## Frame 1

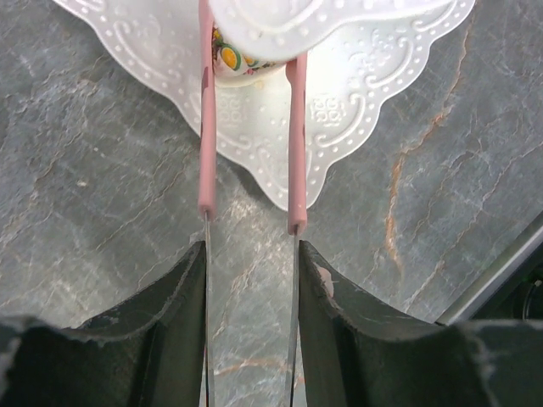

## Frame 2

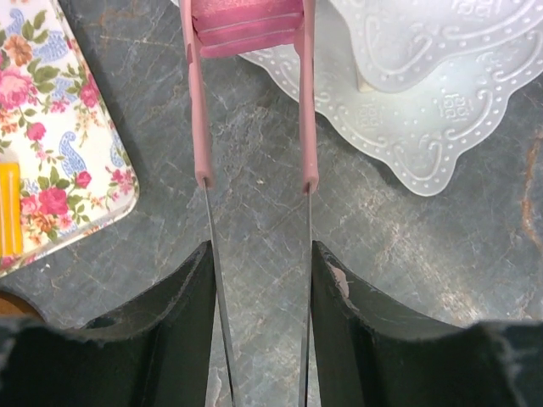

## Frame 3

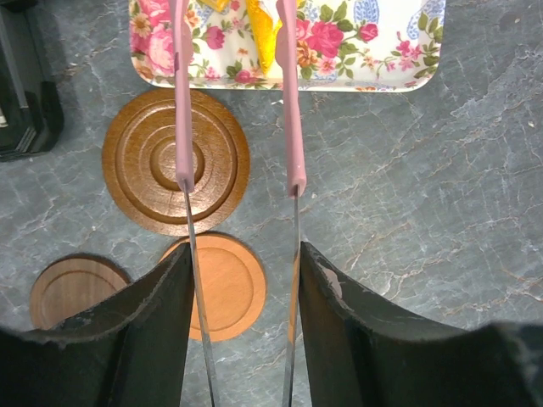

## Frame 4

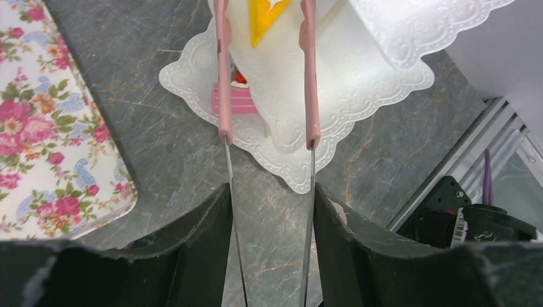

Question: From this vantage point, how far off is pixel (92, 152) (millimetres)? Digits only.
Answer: 329

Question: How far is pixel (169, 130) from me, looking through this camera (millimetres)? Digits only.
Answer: 358

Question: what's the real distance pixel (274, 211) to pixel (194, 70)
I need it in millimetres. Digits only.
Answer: 219

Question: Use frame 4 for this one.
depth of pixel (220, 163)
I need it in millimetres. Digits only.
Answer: 372

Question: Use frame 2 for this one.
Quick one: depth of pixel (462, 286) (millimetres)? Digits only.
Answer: 274

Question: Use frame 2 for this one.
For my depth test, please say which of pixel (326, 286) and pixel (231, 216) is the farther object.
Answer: pixel (231, 216)

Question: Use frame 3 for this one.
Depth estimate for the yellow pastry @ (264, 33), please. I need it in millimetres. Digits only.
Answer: 255

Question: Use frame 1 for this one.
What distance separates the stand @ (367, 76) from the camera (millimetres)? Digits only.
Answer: 236

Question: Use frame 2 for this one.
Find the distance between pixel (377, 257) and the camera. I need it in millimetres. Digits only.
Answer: 278

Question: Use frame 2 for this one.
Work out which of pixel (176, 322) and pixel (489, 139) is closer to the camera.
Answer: pixel (176, 322)

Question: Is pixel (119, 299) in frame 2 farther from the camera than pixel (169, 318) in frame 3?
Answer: yep

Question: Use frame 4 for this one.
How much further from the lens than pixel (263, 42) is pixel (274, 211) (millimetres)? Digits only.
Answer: 121

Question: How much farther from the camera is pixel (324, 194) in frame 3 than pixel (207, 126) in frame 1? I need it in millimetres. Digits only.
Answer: 126

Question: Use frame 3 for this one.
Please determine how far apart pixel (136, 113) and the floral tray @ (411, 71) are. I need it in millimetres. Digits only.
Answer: 199

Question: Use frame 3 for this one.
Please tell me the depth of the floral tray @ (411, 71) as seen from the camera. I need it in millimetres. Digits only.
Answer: 268

